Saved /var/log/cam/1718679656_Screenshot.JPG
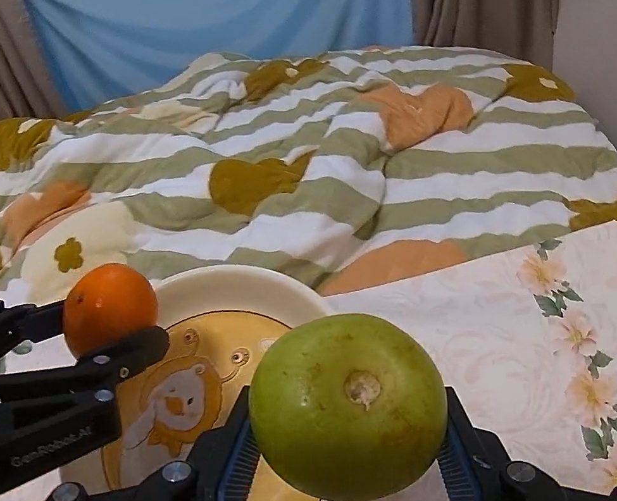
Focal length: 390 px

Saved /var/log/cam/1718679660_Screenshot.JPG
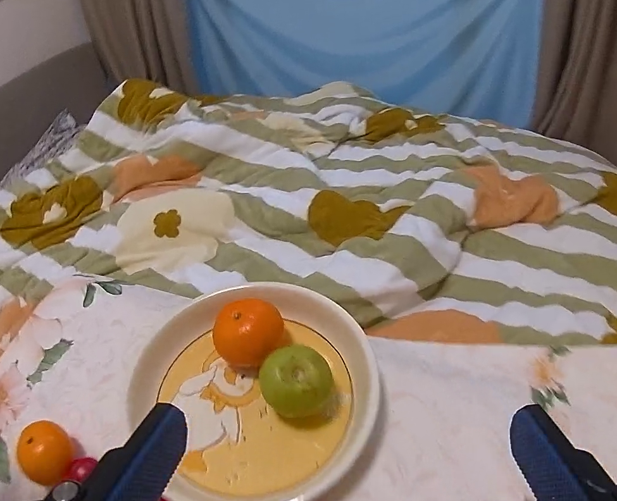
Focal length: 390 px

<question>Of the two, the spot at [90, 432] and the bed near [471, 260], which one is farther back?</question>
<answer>bed near [471, 260]</answer>
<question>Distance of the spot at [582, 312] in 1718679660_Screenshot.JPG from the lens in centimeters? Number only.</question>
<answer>47</answer>
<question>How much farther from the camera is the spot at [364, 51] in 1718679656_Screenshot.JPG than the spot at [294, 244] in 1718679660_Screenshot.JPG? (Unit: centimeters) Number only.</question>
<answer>29</answer>
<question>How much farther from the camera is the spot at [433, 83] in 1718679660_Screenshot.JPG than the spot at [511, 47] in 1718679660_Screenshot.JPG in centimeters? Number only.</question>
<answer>19</answer>
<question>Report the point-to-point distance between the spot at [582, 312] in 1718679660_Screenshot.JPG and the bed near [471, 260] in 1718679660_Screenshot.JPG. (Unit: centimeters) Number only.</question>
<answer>23</answer>
